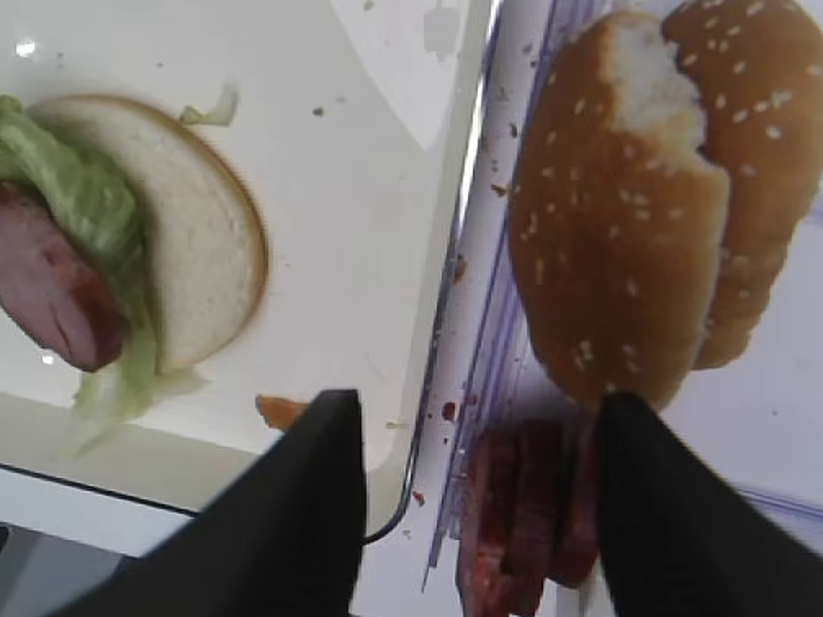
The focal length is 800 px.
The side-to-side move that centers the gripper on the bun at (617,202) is 2.4 centimetres to the right.
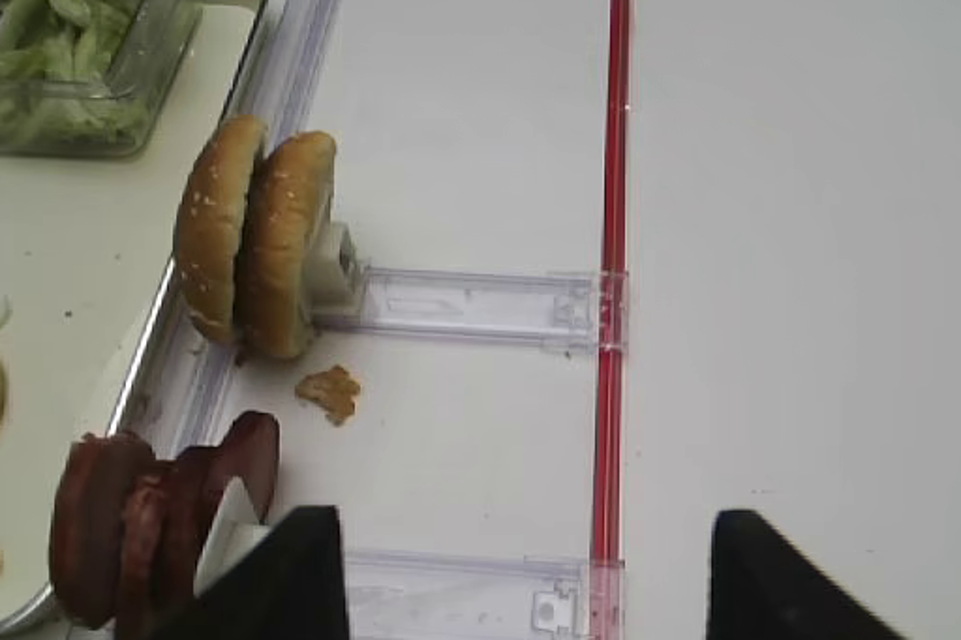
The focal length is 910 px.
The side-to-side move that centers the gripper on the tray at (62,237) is 20.8 centimetres to the left.
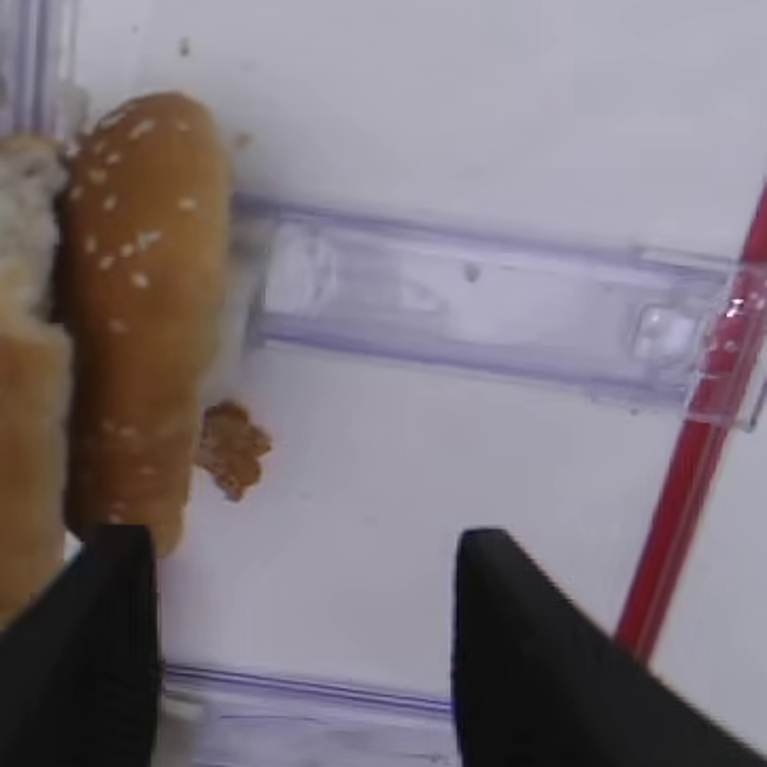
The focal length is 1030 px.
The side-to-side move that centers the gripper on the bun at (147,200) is 2.4 centimetres to the left.
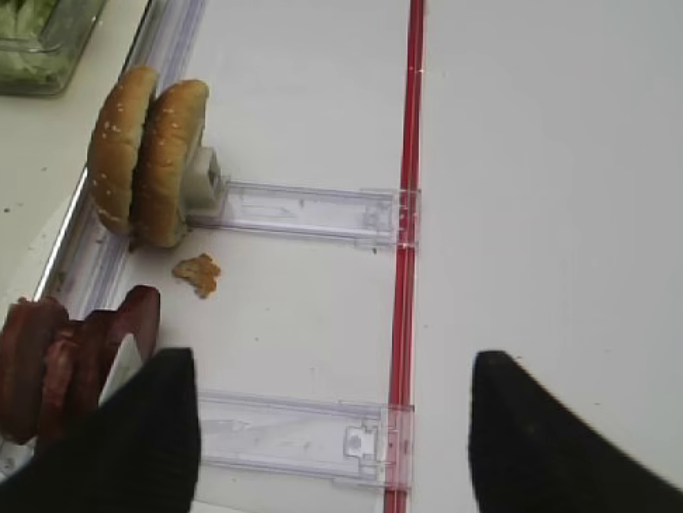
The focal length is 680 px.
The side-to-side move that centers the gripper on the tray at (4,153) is 20.0 centimetres to the left.
